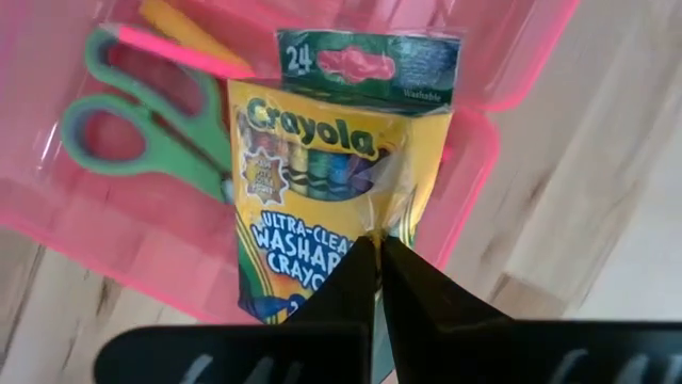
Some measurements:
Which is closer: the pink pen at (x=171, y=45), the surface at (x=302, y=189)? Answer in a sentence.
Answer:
In the depth comparison of the pink pen at (x=171, y=45) and the surface at (x=302, y=189), the closer one is the surface at (x=302, y=189).
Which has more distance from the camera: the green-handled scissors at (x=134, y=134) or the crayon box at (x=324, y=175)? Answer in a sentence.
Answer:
Of the crayon box at (x=324, y=175) and the green-handled scissors at (x=134, y=134), the more remote from the camera is the green-handled scissors.
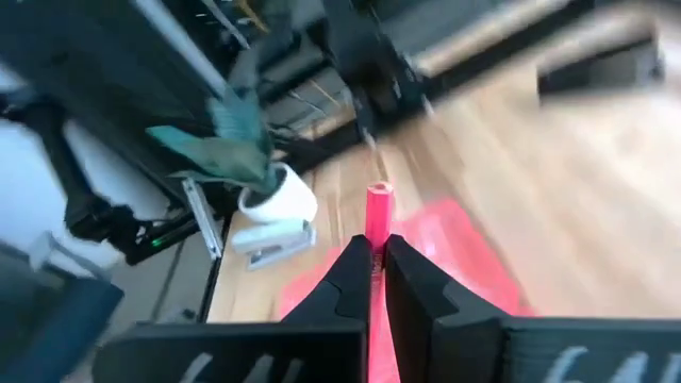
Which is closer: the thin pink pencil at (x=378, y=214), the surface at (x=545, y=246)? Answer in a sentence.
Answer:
In the depth comparison of the thin pink pencil at (x=378, y=214) and the surface at (x=545, y=246), the closer one is the thin pink pencil at (x=378, y=214).
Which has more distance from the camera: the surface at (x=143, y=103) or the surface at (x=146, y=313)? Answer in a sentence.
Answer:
Of the surface at (x=146, y=313) and the surface at (x=143, y=103), the more remote from the camera is the surface at (x=146, y=313).
